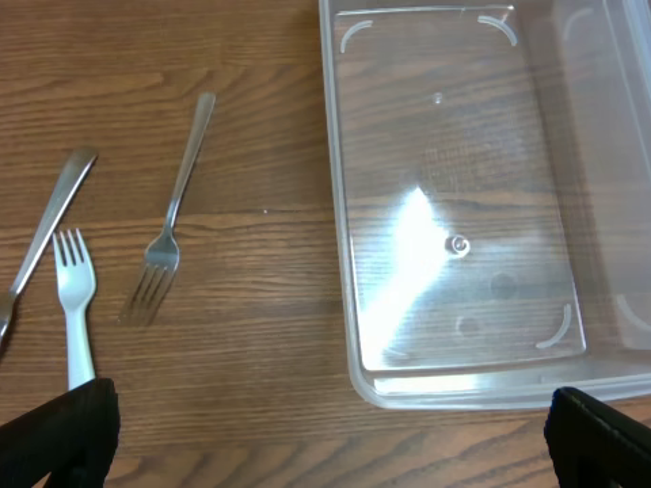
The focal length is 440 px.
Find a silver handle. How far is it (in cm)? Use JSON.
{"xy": [82, 157], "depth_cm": 32.6}
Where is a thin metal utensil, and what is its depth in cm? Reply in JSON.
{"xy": [151, 286], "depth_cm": 30.5}
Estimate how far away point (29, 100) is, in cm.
33.8
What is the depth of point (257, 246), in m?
0.314
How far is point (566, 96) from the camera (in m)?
0.352
